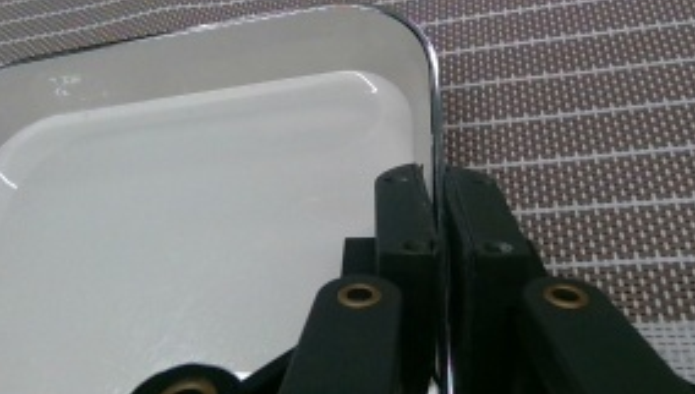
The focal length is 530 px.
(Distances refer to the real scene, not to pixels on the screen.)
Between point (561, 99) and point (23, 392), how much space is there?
0.131 m

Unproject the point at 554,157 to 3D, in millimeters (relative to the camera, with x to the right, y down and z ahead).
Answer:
(48, -9, 119)

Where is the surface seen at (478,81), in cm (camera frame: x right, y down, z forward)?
(3.4, -3.0, 13.6)

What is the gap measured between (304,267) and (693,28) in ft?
0.368

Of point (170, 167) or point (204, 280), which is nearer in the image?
point (204, 280)

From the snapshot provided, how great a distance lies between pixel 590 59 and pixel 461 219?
76 mm

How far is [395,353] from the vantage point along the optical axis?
0.195 ft

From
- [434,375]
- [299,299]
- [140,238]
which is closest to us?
[434,375]

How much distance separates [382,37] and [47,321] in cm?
9.8

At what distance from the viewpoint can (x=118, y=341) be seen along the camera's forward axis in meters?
0.108

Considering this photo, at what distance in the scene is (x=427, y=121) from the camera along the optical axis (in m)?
0.115

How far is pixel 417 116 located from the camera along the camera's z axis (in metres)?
0.120

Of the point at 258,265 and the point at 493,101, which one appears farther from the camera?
the point at 493,101

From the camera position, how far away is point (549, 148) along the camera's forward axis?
0.121 meters

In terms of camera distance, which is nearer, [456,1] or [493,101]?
[493,101]

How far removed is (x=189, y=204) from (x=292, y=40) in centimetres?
4.9

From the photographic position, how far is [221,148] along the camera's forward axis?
141 millimetres

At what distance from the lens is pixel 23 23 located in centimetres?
21.8

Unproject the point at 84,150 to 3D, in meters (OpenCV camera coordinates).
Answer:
(-0.078, -0.014, 0.163)

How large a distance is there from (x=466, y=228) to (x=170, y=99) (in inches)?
4.66

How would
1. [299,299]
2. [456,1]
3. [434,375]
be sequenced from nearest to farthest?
[434,375], [299,299], [456,1]

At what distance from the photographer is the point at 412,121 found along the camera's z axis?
0.400 feet

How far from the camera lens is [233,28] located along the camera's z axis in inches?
5.52
